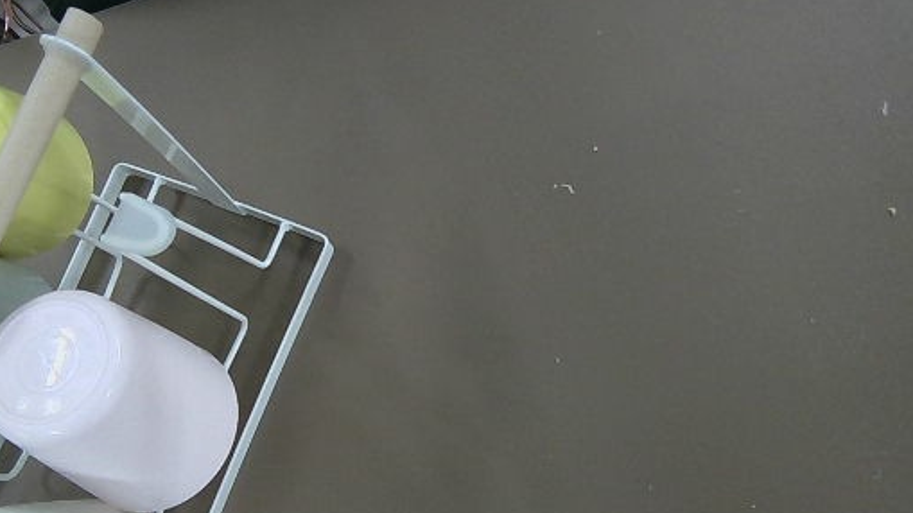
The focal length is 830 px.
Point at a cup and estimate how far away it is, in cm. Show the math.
Position in the image: (99, 391)
Edges: (67, 476), (150, 321)
Span in the image = sqrt((150 - 67)^2 + (476 - 321)^2) = 176 px
Physical span ≈ 6.3 cm
Depth = focal length * physical span / span in the image = 830 * 6.3 / 176 = 29.7 cm
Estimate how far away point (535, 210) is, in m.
0.440
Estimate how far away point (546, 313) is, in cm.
42.9
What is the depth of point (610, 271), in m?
0.429
